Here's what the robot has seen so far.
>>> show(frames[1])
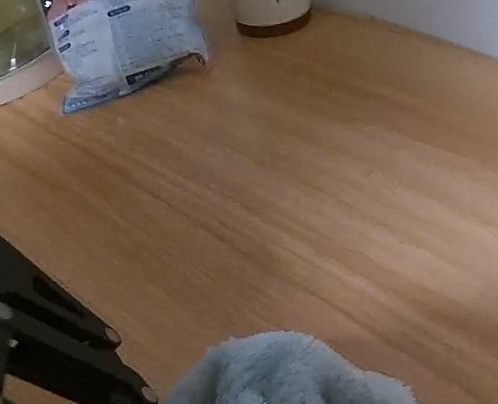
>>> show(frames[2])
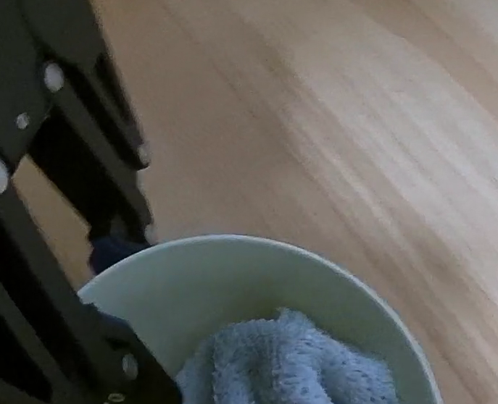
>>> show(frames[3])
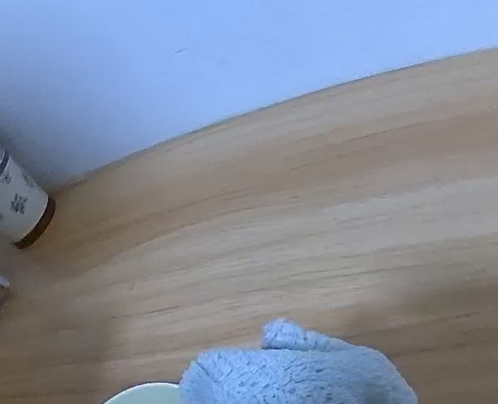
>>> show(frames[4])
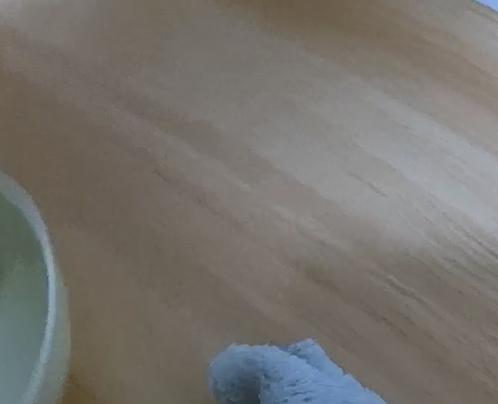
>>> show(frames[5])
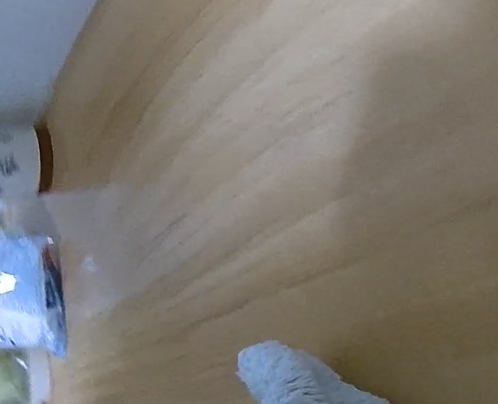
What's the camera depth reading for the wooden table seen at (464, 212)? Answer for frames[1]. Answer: I'd say 0.275 m.
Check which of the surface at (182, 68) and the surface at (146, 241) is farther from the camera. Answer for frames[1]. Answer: The surface at (182, 68) is further away.
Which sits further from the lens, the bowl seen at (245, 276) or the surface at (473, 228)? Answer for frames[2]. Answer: The surface at (473, 228) is deeper.
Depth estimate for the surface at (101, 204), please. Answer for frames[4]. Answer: Approximately 0.295 m.
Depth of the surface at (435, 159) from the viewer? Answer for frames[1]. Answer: Roughly 0.305 m from the viewpoint.
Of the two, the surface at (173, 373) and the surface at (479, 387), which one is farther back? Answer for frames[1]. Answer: The surface at (173, 373).
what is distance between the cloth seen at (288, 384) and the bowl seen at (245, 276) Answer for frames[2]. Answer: 0.037 m or so.
